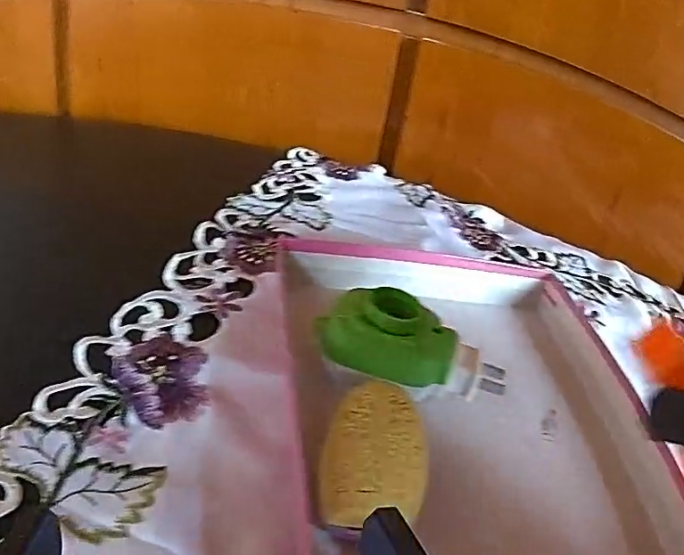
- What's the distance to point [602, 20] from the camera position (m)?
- around 0.441 metres
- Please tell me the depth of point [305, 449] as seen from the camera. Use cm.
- around 21.4 centimetres
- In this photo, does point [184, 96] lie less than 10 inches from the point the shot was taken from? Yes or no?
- no
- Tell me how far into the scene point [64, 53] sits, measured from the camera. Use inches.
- around 21.4 inches
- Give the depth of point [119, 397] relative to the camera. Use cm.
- around 22.1 centimetres
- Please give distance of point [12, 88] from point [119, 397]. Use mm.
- around 563 millimetres
